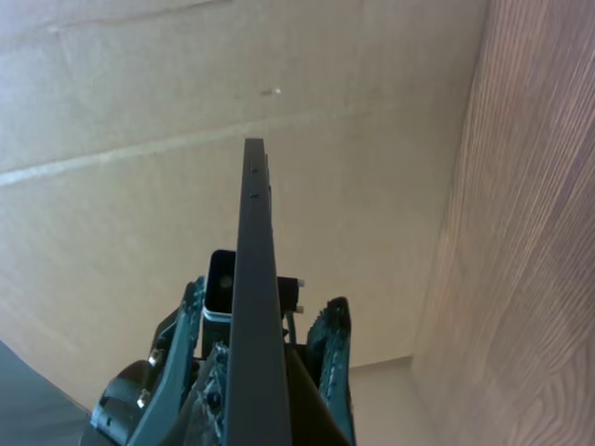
Give the depth of point (565,352) relative to the camera. Use cm. Roughly is fine. Leave out the unit. 42
Compute the depth of point (436,385) in camera coordinates. Use cm. Roughly is fine. Leave out the unit. 83
In this image, is point (507,346) over 20 centimetres away from the camera? yes
the depth at point (345,166)? Use cm. Roughly is fine. Leave out the unit. 53
For this image, is point (403,337) less than 60 centimetres away from the camera? no
So how far away from us is point (450,221) in this picture? Use cm. Roughly is fine. Leave out the unit. 61
